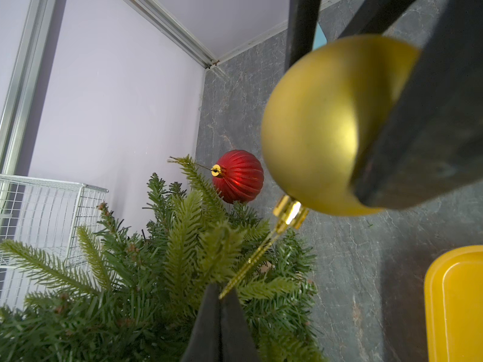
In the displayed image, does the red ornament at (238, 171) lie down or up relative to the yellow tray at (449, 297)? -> up
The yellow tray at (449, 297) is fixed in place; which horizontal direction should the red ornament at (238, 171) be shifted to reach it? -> right
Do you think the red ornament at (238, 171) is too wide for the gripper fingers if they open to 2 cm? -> yes
